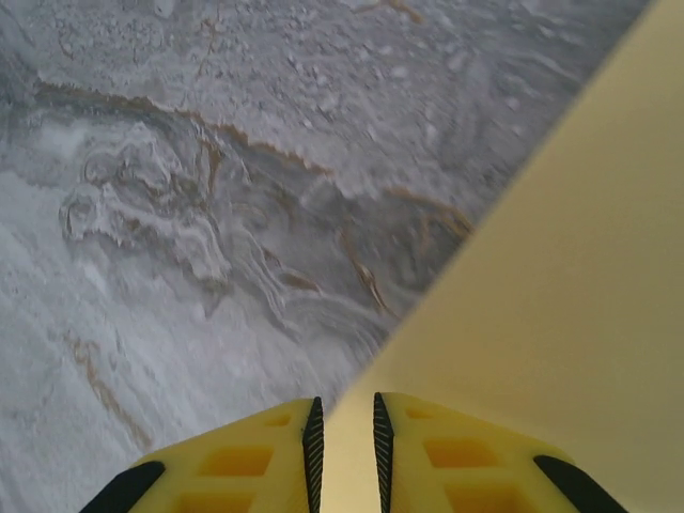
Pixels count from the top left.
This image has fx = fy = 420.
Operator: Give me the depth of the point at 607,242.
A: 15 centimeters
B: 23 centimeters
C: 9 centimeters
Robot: C
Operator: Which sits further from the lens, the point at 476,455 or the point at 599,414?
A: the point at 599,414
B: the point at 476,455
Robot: A
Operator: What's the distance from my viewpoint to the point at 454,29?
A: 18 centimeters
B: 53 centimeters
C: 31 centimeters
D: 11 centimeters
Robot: D
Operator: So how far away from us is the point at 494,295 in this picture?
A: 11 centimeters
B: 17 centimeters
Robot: A
